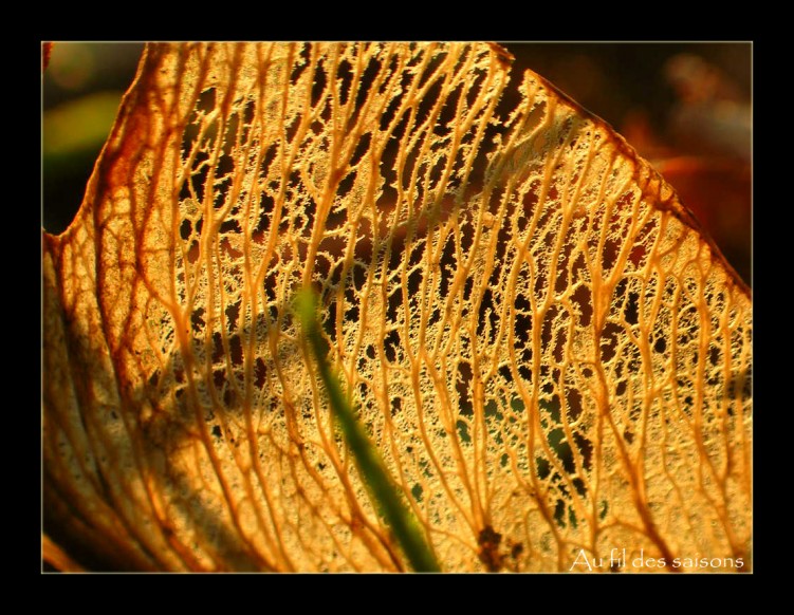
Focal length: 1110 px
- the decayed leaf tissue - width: 1.7 in
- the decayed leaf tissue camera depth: 2.7 in
